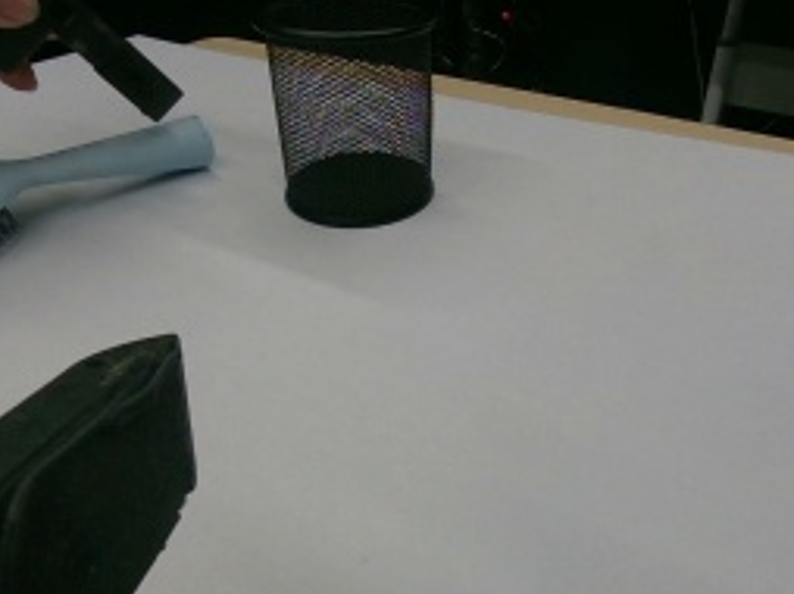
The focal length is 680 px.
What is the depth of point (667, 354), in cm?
27.3
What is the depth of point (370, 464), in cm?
22.7
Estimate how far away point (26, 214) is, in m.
0.363
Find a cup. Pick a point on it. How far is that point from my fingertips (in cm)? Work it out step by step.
Where the fingertips would meet: at (511, 365), depth ≈ 11.2 cm
Cup: at (345, 35), depth ≈ 29.6 cm
Ahead = object depth - fingertip depth = 29.6 - 11.2 = 18.4 cm
Right of the fingertips ≈ -5.8 cm
Down from the fingertips ≈ -13.0 cm
Distance = √(ahead² + right² + down²) = √(18.4² + (-5.8)² + (-13.0)²) = 23.3 cm
